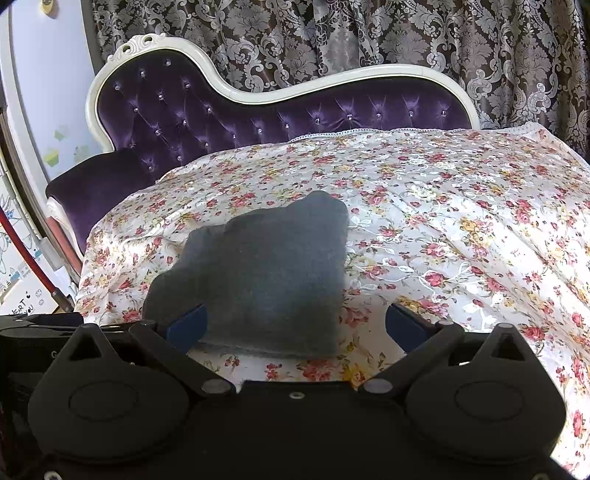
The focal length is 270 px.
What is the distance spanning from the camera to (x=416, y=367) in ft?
0.201

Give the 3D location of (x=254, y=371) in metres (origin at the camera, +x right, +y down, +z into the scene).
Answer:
(-0.037, 0.109, 0.211)

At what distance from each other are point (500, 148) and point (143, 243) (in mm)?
771

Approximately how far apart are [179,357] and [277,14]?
895mm

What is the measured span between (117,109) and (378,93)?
0.819 meters

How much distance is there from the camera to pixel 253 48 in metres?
0.681

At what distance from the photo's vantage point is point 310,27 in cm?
60.3

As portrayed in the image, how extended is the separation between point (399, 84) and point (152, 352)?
80.2 cm

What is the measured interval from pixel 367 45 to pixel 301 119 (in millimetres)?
296

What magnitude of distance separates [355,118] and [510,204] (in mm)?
505

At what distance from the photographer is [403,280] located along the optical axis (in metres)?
0.261

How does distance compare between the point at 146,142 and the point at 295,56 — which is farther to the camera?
the point at 146,142

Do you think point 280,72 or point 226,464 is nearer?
point 226,464

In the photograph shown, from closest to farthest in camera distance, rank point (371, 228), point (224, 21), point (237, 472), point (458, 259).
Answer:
point (237, 472) → point (458, 259) → point (371, 228) → point (224, 21)

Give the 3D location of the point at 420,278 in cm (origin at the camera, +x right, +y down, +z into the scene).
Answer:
(12.5, 3.7, 25.9)

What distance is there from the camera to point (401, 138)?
610 mm

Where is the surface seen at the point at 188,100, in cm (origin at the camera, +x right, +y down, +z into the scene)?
(-35.5, -45.9, 75.7)

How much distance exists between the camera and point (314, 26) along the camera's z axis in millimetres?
592

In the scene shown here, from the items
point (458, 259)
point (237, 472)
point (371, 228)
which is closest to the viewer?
point (237, 472)

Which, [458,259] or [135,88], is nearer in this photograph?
[458,259]

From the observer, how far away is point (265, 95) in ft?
2.498

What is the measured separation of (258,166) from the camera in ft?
2.040

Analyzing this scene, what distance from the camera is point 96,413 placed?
0.038 metres
